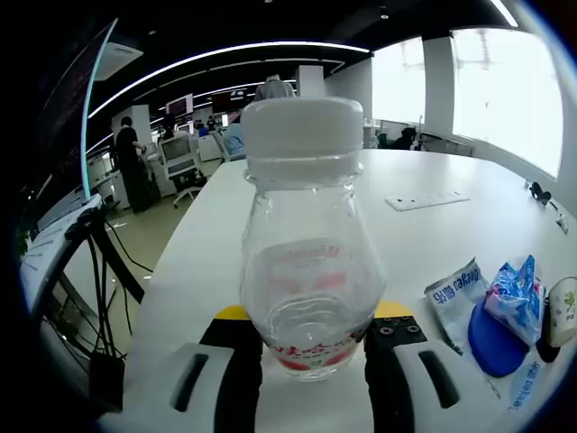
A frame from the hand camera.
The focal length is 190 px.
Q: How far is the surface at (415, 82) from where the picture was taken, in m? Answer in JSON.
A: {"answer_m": 2.23}
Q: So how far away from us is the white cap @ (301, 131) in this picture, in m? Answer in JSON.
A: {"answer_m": 0.04}
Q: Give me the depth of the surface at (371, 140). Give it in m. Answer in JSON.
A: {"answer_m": 2.28}
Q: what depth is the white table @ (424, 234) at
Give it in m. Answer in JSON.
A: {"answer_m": 0.28}
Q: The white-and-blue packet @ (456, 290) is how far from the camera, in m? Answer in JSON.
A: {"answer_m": 0.16}
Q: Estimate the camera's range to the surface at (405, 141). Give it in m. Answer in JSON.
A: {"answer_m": 2.14}
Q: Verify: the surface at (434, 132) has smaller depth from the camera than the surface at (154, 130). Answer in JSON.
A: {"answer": true}
